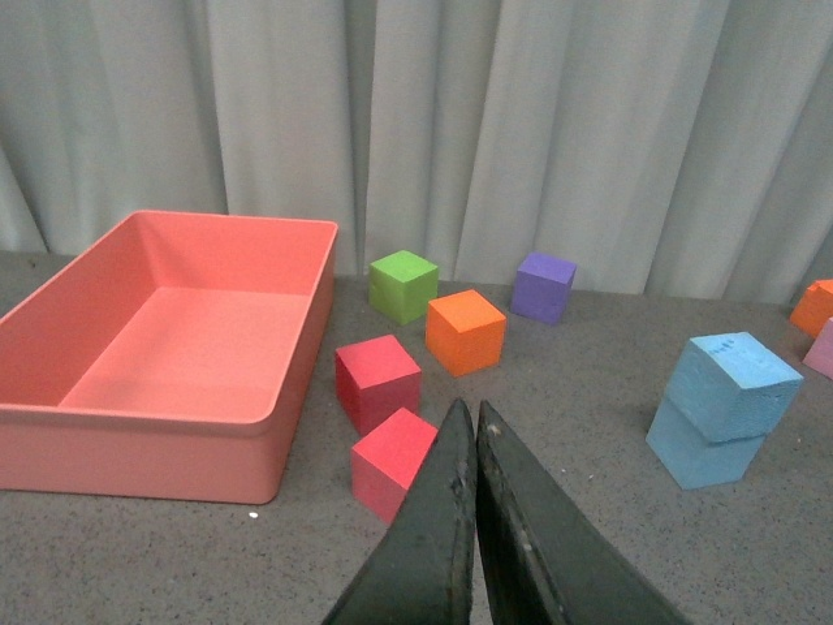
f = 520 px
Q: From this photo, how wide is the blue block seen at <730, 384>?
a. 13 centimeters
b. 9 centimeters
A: b
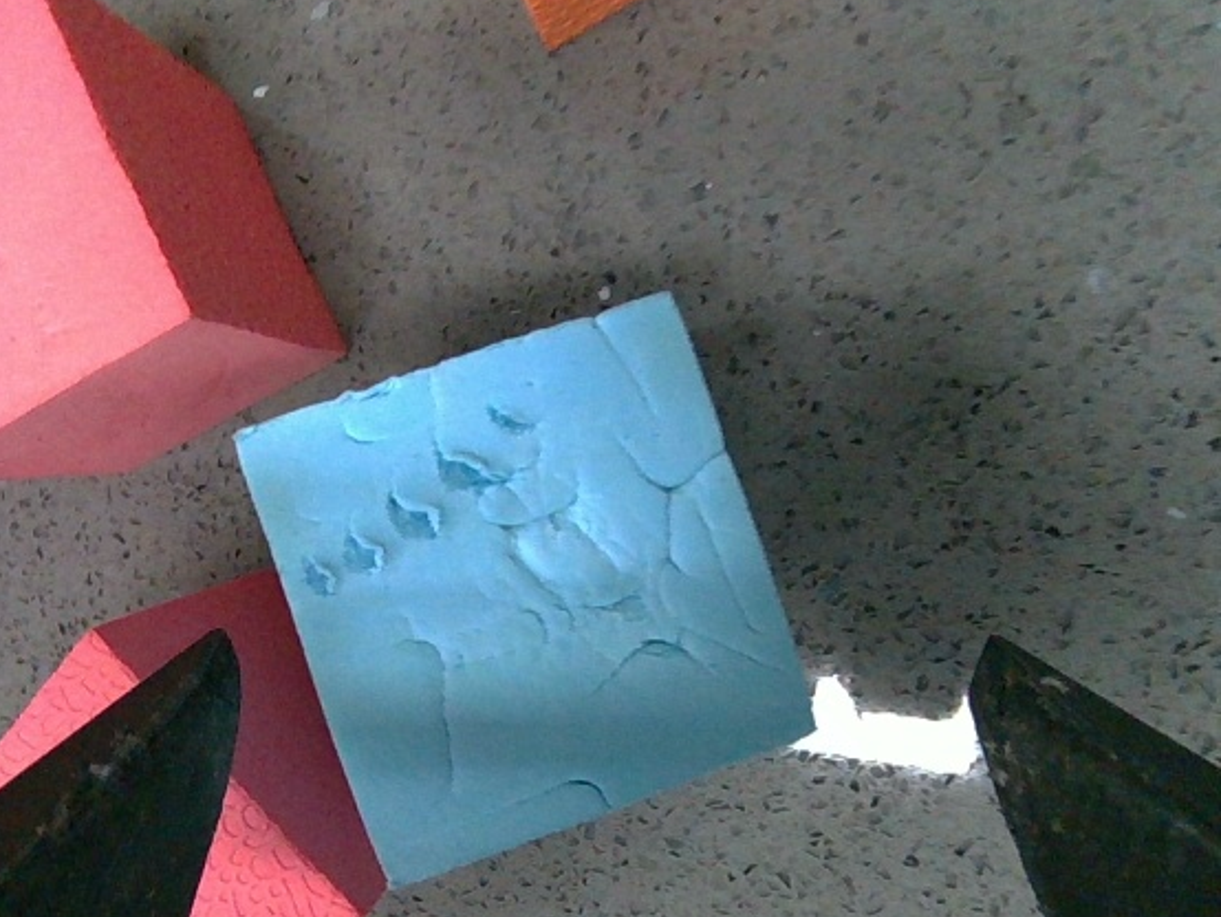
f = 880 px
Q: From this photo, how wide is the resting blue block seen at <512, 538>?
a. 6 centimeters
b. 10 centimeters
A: a
